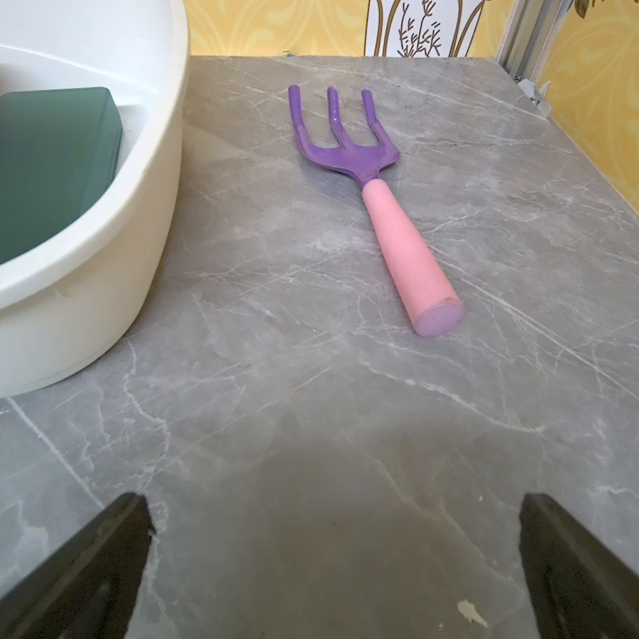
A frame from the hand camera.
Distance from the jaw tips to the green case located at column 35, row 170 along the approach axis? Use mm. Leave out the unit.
159
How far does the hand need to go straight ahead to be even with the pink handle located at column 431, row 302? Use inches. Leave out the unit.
4.2
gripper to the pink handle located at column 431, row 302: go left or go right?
right
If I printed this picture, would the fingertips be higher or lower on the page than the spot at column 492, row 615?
higher
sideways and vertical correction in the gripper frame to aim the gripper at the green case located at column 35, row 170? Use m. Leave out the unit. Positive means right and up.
(-0.161, 0.045)
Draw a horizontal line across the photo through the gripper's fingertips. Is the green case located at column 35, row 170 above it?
yes
